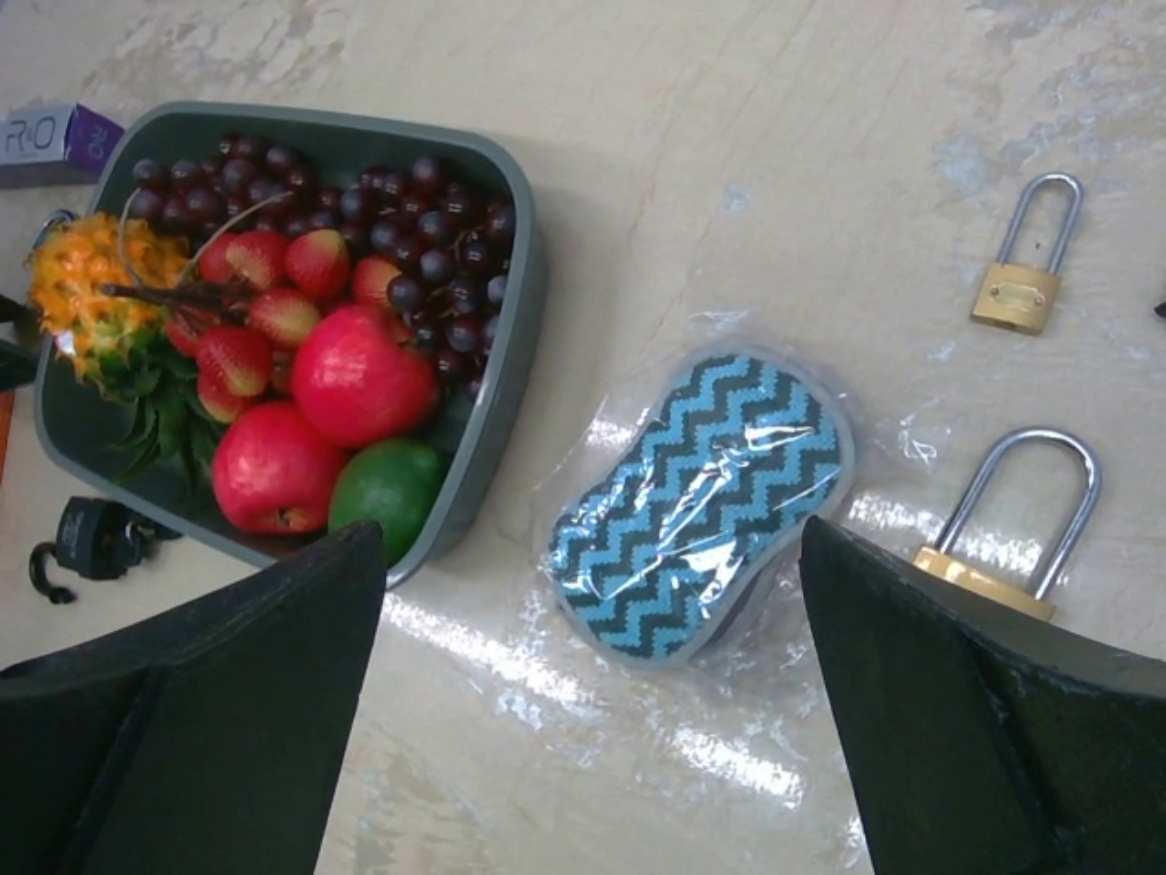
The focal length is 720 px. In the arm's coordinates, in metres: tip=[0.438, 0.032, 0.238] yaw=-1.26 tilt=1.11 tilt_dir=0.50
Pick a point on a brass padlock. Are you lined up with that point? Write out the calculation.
Brass padlock: at (1017, 292)
Where the gripper would land if lowered straight down: (739, 564)
Gap right in the picture: about 0.121 m
Gap up in the picture: about 0.118 m
Picture right, in the arm's axes = (cos(yaw), sin(yaw)) = (cos(-1.26), sin(-1.26)) = (0.306, -0.952)
Picture up, in the arm's axes = (-sin(yaw), cos(yaw)) = (0.952, 0.306)
Move = gap right * picture right + gap up * picture up = 0.121 * (0.306, -0.952) + 0.118 * (0.952, 0.306) = (0.149, -0.079) m
Goal = tip + move = (0.438, 0.032) + (0.149, -0.079) = (0.587, -0.047) m
Distance to move = sqrt(0.149^2 + (-0.079)^2) = 0.169 m
Lined up (within 0.02 m)? 0.169 >= 0.02, so no
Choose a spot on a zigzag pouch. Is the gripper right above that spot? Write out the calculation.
Zigzag pouch: at (742, 451)
Where the gripper would land if lowered straight down: (739, 564)
Gap right in the picture: about 0.004 m
Gap up in the picture: about 0.047 m
Picture right, in the arm's axes = (cos(yaw), sin(yaw)) = (cos(-1.26), sin(-1.26)) = (0.306, -0.952)
Picture up, in the arm's axes = (-sin(yaw), cos(yaw)) = (0.952, 0.306)
Move = gap right * picture right + gap up * picture up = 0.004 * (0.306, -0.952) + 0.047 * (0.952, 0.306) = (0.046, 0.011) m
Goal = tip + move = (0.438, 0.032) + (0.046, 0.011) = (0.484, 0.043) m
Distance to move = sqrt(0.046^2 + 0.011^2) = 0.047 m
Lined up (within 0.02 m)? 0.047 >= 0.02, so no
